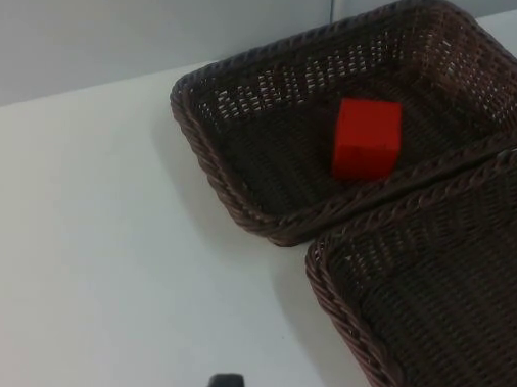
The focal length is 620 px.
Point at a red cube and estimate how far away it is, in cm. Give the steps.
Position in the image: (367, 135)
Edges: (335, 138), (400, 143)
Apparent size = √((400 - 335)² + (143 - 138)²) = 65 px
Physical size ≈ 5.2 cm
Depth = focal length × physical size / apparent size = 620 × 5.2 / 65 = 49.6 cm
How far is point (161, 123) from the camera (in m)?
0.621
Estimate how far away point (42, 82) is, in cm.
62.8
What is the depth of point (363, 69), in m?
0.618
